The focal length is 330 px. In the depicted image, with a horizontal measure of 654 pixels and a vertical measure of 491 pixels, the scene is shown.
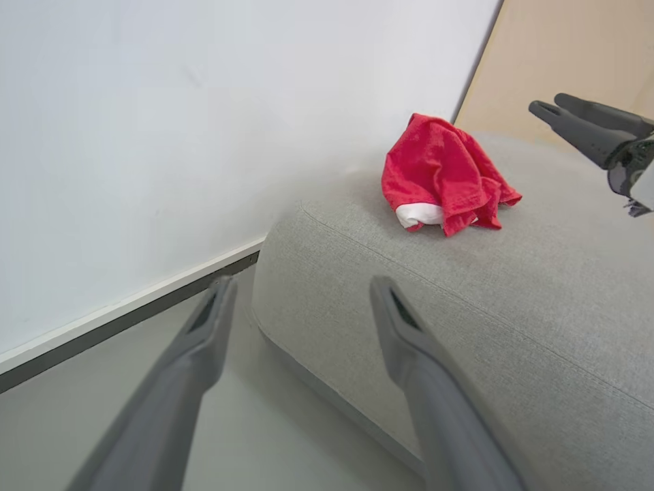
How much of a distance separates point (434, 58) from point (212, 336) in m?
1.293

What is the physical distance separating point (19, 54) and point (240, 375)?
1.760 ft

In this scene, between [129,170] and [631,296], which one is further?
[129,170]

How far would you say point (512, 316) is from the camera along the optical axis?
35.3 centimetres

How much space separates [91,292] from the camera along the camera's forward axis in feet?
1.663

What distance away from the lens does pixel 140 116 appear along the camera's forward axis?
451 millimetres

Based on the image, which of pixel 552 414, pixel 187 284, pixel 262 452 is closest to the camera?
pixel 552 414

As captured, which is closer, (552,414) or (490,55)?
(552,414)

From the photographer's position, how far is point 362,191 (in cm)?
48.3

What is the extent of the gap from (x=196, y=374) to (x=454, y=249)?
377mm

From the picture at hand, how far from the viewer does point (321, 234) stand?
43.5 cm

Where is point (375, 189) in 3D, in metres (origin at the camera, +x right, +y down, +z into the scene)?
(0.069, -0.081, 0.491)

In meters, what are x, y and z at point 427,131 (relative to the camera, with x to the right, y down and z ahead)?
(0.122, -0.139, 0.420)

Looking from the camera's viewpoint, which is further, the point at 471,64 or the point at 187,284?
the point at 471,64

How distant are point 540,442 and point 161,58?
637 millimetres

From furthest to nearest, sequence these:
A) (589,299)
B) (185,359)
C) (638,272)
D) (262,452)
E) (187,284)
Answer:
(187,284) → (262,452) → (638,272) → (589,299) → (185,359)

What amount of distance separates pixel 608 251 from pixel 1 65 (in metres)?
0.741

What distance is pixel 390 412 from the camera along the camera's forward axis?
1.397ft

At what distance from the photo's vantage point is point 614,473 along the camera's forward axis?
30.4 centimetres

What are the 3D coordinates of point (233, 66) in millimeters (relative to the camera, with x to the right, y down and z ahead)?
(-152, -293, 537)

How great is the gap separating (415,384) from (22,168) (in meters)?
0.492

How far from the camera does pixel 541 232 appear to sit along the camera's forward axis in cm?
45.8

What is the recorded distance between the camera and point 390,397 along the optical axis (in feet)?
1.363
